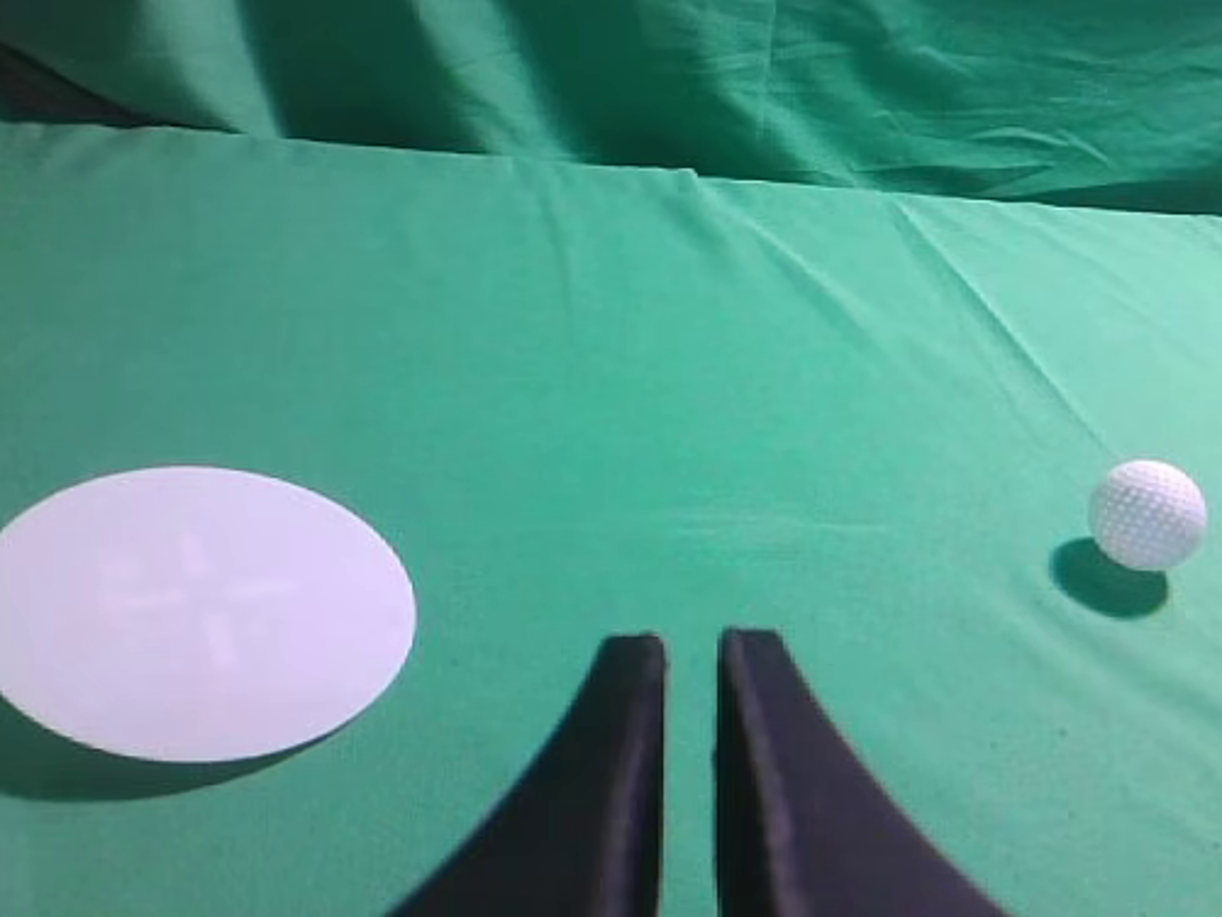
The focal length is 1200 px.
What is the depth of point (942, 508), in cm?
45.8
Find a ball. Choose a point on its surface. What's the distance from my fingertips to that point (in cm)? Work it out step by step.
Where the fingertips would meet: pixel (701, 722), depth ≈ 12.0 cm
Ball: pixel (1150, 513), depth ≈ 42.0 cm
Ahead = object depth - fingertip depth = 42.0 - 12.0 = 30.0 cm
Right of the fingertips ≈ 16.2 cm
Down from the fingertips ≈ 0.5 cm
Total distance = sqrt(ahead^2 + right^2 + down^2) = sqrt(30.0^2 + 16.2^2 + 0.5^2) = 34.1 cm
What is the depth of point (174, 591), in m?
0.342
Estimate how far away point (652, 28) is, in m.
0.709
